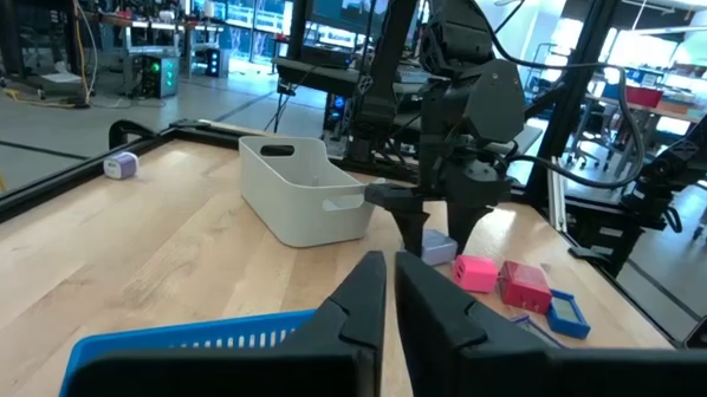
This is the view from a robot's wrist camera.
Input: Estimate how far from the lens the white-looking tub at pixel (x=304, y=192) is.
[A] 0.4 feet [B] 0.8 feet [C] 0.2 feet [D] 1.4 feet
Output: D
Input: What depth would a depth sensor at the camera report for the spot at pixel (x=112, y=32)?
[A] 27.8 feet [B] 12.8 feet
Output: B
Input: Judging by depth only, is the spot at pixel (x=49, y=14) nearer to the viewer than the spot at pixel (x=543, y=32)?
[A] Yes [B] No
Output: A
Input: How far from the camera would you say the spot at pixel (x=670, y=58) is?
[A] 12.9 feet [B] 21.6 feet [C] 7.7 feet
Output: A
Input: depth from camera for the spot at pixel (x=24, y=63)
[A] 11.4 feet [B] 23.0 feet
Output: A
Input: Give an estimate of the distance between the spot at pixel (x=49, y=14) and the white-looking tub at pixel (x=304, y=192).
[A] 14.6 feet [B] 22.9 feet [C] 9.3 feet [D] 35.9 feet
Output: A
